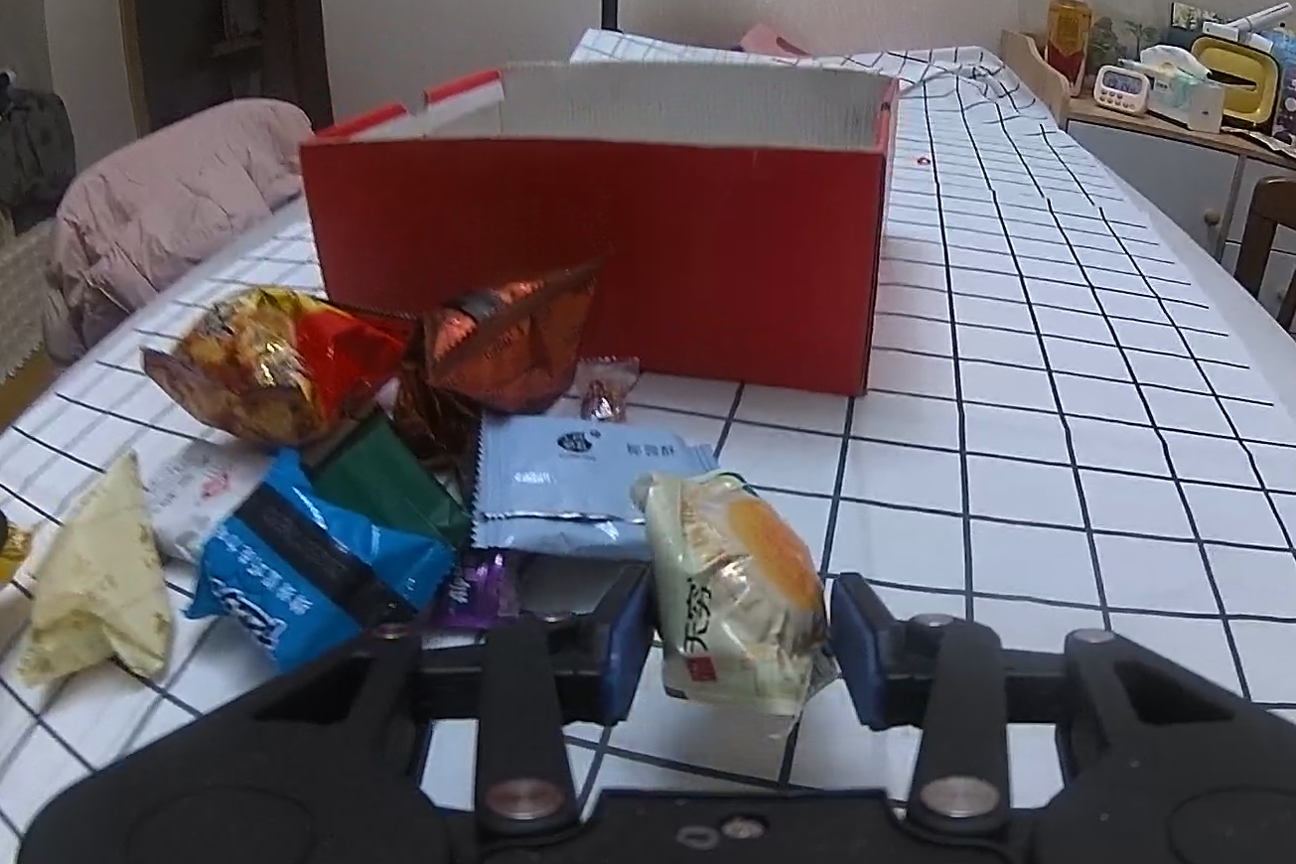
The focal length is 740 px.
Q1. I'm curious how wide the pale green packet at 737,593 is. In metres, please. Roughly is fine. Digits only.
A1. 0.03

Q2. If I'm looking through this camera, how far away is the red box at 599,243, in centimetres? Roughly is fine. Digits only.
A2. 29

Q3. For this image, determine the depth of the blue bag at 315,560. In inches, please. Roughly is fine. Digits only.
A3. 7

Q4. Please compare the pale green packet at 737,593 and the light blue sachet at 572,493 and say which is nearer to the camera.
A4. pale green packet

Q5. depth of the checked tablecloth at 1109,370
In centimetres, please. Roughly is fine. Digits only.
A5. 34

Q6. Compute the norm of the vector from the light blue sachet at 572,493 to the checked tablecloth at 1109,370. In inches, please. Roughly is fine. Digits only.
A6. 10

